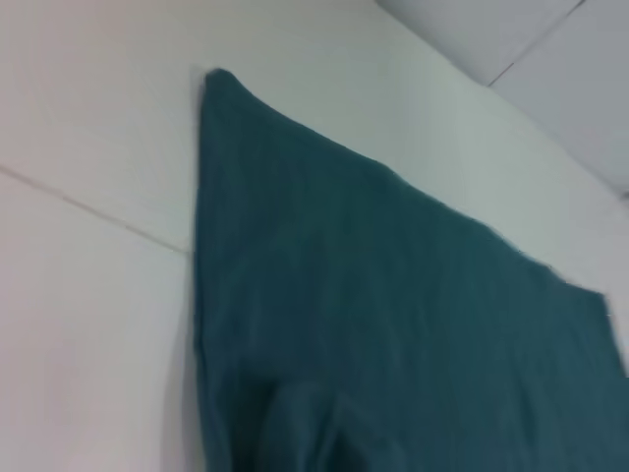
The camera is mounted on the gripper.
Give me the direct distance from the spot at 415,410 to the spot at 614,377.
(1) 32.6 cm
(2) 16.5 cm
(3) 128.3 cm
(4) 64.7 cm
1
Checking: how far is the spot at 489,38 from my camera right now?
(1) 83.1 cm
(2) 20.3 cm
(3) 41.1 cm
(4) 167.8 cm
1
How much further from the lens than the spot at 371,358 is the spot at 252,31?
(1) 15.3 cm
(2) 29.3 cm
1
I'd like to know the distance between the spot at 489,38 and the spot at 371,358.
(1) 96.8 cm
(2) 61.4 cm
2
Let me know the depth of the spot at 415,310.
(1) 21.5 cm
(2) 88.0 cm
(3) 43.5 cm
3
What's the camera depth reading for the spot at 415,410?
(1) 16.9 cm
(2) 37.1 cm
2
